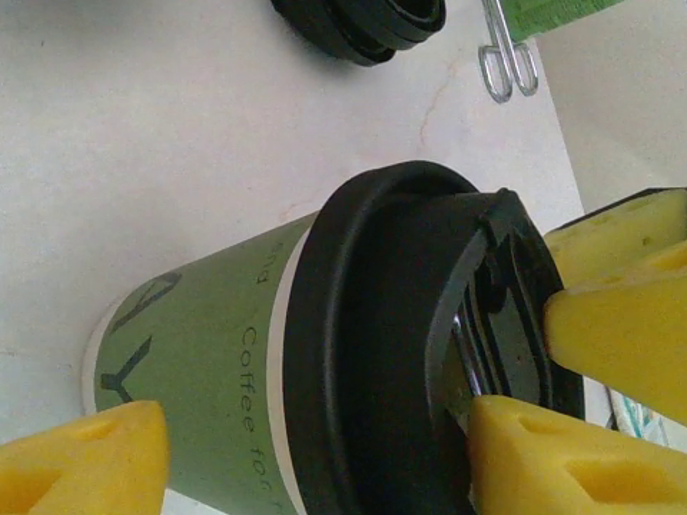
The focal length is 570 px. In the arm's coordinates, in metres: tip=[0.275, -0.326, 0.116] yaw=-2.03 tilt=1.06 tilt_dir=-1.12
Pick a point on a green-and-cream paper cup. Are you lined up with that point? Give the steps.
Green-and-cream paper cup: pixel (216, 364)
Going straight down, the gripper lands at: (313, 428)
Gap right in the picture: about -0.001 m
Gap up in the picture: about 0.012 m
Picture right, in the arm's axes = (cos(yaw), sin(yaw)) = (cos(-2.03), sin(-2.03)) = (-0.443, -0.896)
Picture up, in the arm's axes = (-sin(yaw), cos(yaw)) = (0.896, -0.443)
Move = gap right * picture right + gap up * picture up = -0.001 * (-0.443, -0.896) + 0.012 * (0.896, -0.443) = (0.011, -0.004) m
Goal = tip + move = (0.275, -0.326) + (0.011, -0.004) = (0.286, -0.330) m
Length of the move = sqrt(0.011^2 + (-0.004)^2) = 0.012 m
Lined up (within 0.02 m)? 0.012 < 0.02, so yes
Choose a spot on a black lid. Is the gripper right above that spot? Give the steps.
Black lid: pixel (384, 349)
Going straight down, the gripper lands at: (313, 428)
Gap right in the picture: about 0.003 m
Gap up in the picture: about 0.013 m
Picture right, in the arm's axes = (cos(yaw), sin(yaw)) = (cos(-2.03), sin(-2.03)) = (-0.443, -0.896)
Picture up, in the arm's axes = (-sin(yaw), cos(yaw)) = (0.896, -0.443)
Move = gap right * picture right + gap up * picture up = 0.003 * (-0.443, -0.896) + 0.013 * (0.896, -0.443) = (0.010, -0.008) m
Goal = tip + move = (0.275, -0.326) + (0.010, -0.008) = (0.285, -0.334) m
Length of the move = sqrt(0.010^2 + (-0.008)^2) = 0.013 m
Lined up (within 0.02 m)? 0.013 < 0.02, so yes
